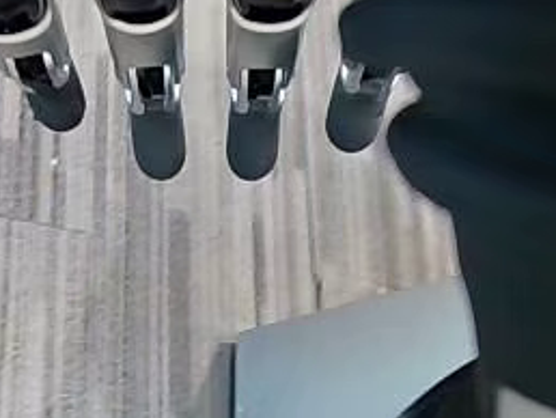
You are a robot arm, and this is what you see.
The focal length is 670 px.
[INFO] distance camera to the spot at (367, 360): 57.1 cm
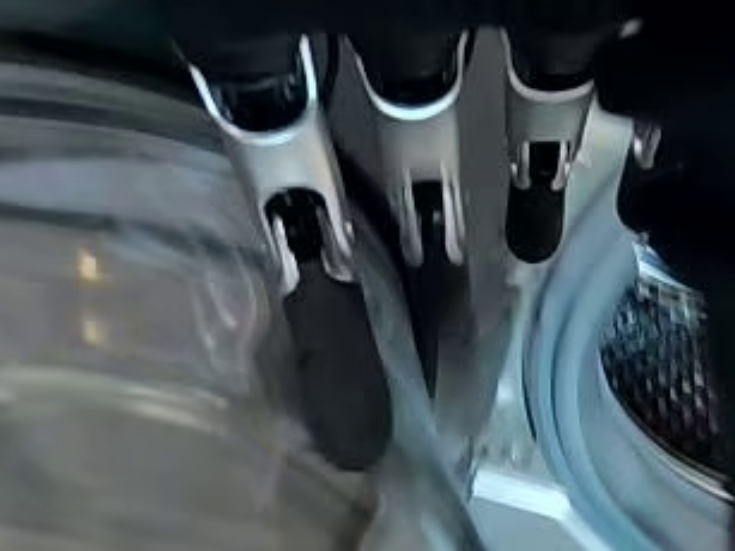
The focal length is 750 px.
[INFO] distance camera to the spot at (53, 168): 18.3 cm
